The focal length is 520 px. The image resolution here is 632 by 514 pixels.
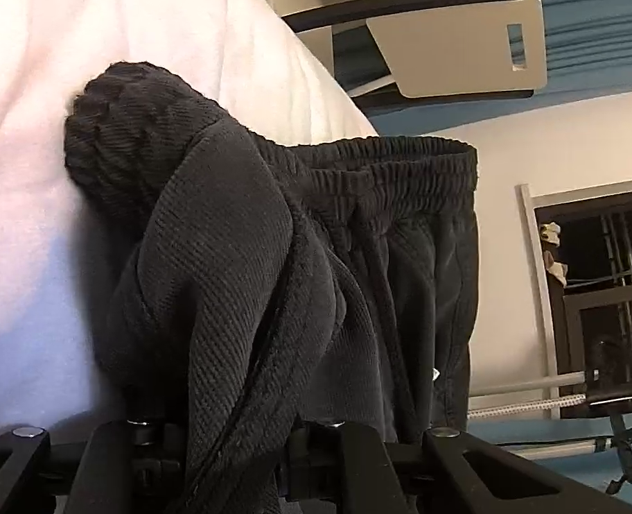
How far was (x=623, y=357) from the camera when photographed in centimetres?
112.4

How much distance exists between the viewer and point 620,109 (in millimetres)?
1509

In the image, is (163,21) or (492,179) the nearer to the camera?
(163,21)

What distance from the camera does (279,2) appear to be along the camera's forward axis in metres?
1.042

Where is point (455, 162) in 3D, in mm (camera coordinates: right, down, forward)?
(103, -68, 366)

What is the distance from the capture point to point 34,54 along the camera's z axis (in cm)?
13.2

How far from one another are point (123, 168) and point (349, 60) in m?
1.718

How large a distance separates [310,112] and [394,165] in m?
0.069

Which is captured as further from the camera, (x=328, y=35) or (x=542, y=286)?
(x=542, y=286)

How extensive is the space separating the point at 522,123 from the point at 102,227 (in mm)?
1736

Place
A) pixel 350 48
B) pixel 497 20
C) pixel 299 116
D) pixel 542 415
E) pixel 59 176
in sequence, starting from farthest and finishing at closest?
1. pixel 350 48
2. pixel 542 415
3. pixel 497 20
4. pixel 299 116
5. pixel 59 176

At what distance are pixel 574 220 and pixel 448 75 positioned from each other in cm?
85.5

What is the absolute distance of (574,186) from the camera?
154.0 centimetres

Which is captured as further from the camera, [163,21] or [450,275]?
[450,275]

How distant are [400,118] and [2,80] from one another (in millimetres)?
1693

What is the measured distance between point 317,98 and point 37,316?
0.965 ft

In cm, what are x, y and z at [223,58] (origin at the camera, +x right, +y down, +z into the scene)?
(-4.4, -10.1, 24.8)

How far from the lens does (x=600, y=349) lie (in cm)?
120.0

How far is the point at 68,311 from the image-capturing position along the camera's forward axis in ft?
0.442

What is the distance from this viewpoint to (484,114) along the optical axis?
5.474 ft

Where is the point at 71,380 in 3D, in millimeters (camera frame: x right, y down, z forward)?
(-68, 35, 132)

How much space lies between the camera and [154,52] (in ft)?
0.639

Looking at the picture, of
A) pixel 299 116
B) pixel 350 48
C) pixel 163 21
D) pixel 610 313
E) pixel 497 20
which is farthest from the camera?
pixel 350 48
